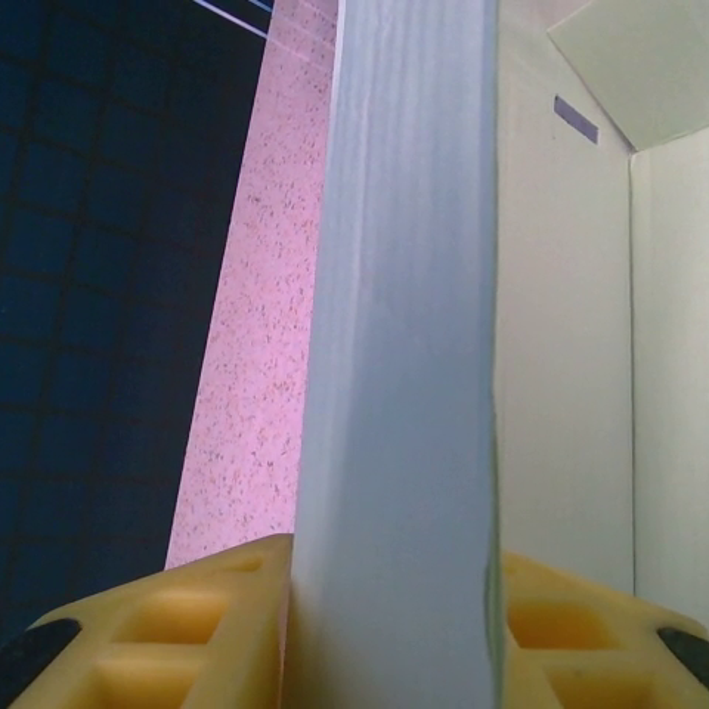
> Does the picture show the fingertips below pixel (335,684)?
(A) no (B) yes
A
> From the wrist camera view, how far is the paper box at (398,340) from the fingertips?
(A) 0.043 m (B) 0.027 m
A
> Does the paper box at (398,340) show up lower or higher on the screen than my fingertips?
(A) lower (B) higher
B
